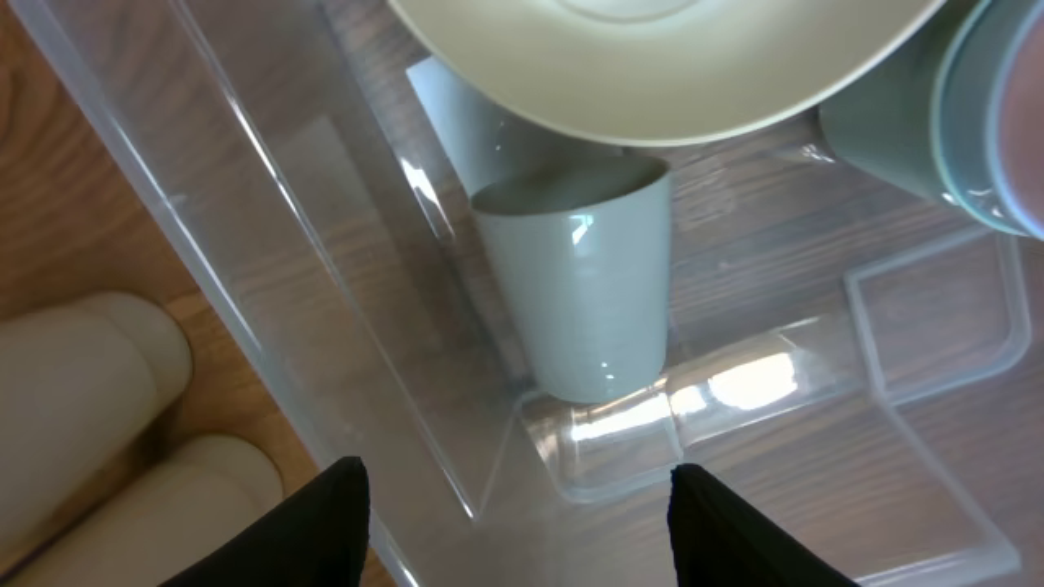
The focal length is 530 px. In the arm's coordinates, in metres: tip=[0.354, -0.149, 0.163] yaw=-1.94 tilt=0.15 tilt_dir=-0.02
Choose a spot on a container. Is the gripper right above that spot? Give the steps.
Container: at (255, 108)
Going straight down, the gripper lands at: (536, 303)
Error right in the image ≈ -0.131 m
Error up in the image ≈ 0.068 m
Image right, in the arm's axes = (cos(yaw), sin(yaw)) = (cos(-1.94), sin(-1.94)) = (-0.361, -0.933)
Image up, in the arm's axes = (-sin(yaw), cos(yaw)) = (0.933, -0.361)
Move = error right * image right + error up * image up = -0.131 * (-0.361, -0.933) + 0.068 * (0.933, -0.361) = (0.111, 0.098) m
New position = tip + move = (0.354, -0.149) + (0.111, 0.098) = (0.465, -0.051) m
Distance to move = sqrt(0.111^2 + 0.098^2) = 0.148 m
Lined up (within 0.02 m)? 0.148 >= 0.02, so no
